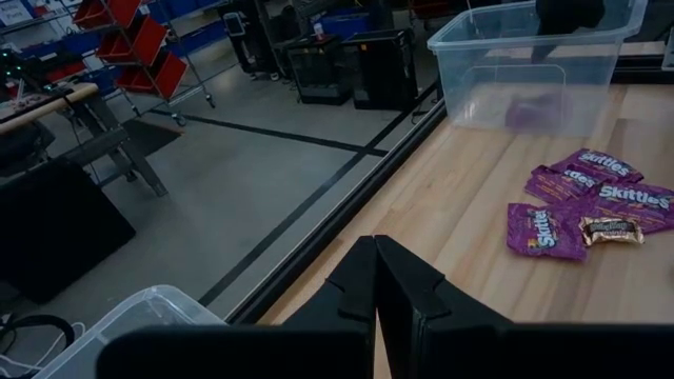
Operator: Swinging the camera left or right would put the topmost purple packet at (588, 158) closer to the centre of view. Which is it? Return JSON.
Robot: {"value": "right"}
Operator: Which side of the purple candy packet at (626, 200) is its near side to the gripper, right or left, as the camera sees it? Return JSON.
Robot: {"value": "left"}
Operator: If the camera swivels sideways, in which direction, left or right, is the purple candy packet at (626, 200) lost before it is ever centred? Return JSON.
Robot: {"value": "left"}
